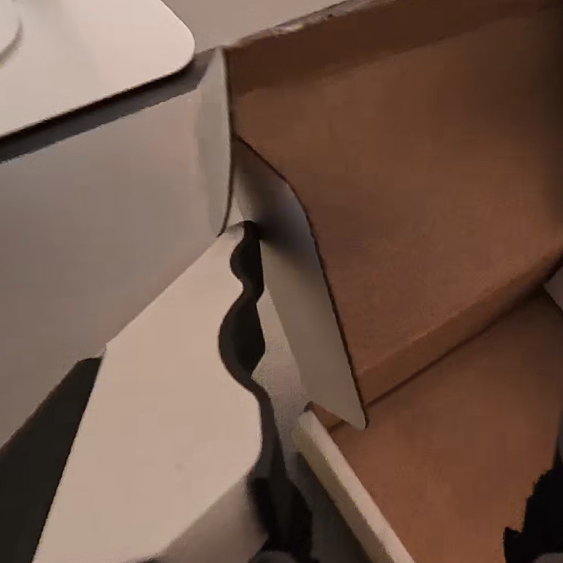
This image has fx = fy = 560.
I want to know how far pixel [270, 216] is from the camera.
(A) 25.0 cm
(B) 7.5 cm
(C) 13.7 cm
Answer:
C
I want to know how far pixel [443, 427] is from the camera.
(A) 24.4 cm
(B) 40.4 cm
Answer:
A
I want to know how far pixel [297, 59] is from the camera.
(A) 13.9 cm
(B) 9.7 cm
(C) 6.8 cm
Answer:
A
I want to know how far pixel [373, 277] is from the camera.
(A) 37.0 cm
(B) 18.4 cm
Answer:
B
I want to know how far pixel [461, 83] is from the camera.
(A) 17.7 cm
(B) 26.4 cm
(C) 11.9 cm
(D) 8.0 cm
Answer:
A
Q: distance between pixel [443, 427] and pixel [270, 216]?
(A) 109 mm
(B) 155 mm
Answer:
B
